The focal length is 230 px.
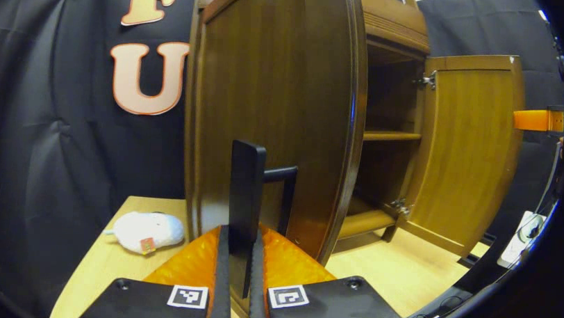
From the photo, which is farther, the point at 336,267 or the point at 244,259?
the point at 336,267

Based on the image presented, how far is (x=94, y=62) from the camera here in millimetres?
571

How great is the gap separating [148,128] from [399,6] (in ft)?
3.099

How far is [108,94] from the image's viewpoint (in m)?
0.635

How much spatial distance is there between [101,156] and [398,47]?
1.111 metres

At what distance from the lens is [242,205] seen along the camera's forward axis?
0.123 meters

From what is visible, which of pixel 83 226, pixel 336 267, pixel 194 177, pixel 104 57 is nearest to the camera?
pixel 194 177

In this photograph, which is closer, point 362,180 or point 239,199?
point 239,199

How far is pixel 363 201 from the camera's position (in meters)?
0.762

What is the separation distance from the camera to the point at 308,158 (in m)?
0.140

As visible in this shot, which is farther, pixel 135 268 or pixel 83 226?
pixel 83 226

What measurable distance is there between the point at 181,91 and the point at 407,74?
2.503 ft

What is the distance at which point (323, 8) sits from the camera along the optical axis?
0.349ft

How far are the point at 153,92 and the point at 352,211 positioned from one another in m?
0.846

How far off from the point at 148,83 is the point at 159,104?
0.102 m

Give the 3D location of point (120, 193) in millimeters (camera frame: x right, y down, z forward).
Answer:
(-693, 204, 786)

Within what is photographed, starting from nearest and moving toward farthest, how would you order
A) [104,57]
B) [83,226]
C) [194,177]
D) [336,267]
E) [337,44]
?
[337,44], [194,177], [336,267], [104,57], [83,226]

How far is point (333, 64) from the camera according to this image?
114 mm

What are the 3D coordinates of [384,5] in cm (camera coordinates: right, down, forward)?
(26.6, -37.6, 35.7)

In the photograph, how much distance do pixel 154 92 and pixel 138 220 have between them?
0.529 m

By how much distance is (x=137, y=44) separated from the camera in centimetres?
59.9

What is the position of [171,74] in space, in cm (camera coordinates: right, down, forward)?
(-40.0, -34.7, 68.1)

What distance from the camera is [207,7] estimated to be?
0.260 m
